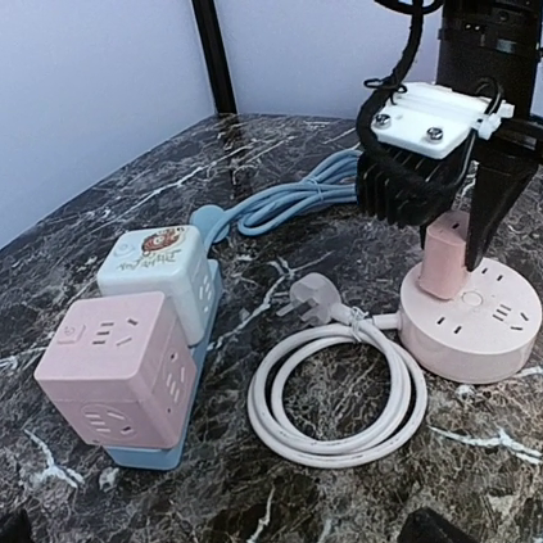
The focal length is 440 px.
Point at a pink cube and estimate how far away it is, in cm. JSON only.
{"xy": [116, 369], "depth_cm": 19.1}
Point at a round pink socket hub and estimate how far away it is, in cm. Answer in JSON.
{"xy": [475, 336], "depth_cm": 23.1}
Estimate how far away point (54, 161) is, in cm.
58.3
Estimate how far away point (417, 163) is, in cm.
15.6
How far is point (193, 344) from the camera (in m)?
0.272
